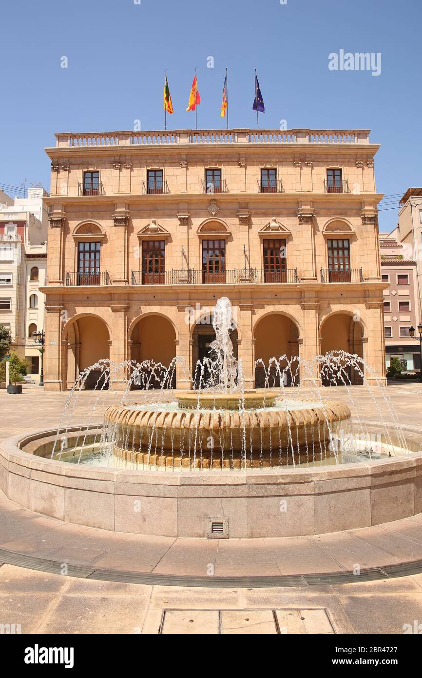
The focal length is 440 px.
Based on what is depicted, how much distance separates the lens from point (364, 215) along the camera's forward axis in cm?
2592

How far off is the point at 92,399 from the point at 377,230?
61.7 ft

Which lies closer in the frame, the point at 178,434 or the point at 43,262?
the point at 178,434

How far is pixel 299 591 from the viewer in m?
3.25

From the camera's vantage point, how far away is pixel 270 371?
93.9 ft

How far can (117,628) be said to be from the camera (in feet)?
9.16

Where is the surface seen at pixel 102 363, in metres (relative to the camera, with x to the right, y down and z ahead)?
(-6.79, 1.51, 27.42)

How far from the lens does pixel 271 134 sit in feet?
86.1

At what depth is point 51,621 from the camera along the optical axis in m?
2.88

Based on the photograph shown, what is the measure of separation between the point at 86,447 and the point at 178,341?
17.2m

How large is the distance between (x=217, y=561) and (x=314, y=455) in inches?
107

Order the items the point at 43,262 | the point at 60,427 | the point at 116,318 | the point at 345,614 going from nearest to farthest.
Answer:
the point at 345,614 < the point at 60,427 < the point at 116,318 < the point at 43,262

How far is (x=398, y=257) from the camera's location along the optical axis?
45656 millimetres

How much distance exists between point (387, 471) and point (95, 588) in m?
3.07

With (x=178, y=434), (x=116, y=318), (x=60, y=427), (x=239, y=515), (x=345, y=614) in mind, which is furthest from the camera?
(x=116, y=318)

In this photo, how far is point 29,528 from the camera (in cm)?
461

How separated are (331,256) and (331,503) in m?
23.5

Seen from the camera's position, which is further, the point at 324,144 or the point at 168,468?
the point at 324,144

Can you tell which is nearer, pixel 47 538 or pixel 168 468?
pixel 47 538

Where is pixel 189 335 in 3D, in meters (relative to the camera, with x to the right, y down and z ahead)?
(-1.25, -0.21, 25.17)

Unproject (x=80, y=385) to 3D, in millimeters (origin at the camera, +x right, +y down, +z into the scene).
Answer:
(-7944, 2807, 26688)

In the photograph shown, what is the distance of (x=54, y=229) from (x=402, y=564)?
85.4ft

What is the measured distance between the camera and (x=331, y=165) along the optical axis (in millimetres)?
26172
